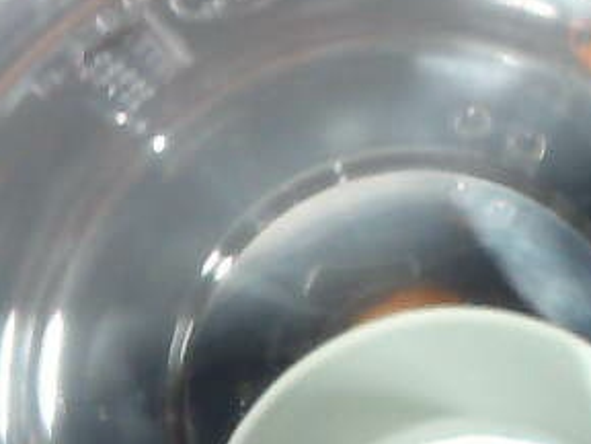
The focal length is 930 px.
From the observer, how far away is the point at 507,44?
21.5 centimetres

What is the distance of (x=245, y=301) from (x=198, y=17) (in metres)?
0.091

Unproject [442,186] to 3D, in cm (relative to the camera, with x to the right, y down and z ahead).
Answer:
(3.9, -1.0, 24.9)

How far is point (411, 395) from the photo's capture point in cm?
11.0

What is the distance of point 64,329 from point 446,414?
0.461 ft

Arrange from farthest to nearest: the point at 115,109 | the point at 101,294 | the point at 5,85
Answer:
the point at 101,294, the point at 115,109, the point at 5,85

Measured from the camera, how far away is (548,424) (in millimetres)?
106

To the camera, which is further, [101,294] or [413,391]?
[101,294]

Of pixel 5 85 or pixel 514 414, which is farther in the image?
pixel 5 85

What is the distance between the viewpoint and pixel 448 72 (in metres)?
0.227

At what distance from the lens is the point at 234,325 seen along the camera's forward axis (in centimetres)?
25.6

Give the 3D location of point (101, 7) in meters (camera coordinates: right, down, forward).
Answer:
(-0.032, -0.036, 0.173)

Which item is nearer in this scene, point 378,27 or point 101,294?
point 378,27

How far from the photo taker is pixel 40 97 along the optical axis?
0.181 meters

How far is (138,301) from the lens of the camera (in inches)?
9.65

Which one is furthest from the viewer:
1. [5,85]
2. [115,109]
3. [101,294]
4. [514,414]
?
[101,294]

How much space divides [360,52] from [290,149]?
3.3cm

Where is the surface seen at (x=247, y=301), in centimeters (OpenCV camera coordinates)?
(-1.3, 2.1, 25.6)

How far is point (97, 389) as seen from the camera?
0.241 metres

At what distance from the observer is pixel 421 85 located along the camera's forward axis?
23.1cm

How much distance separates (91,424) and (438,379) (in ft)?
0.485

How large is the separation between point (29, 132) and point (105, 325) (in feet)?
0.226

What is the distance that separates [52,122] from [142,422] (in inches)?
3.73
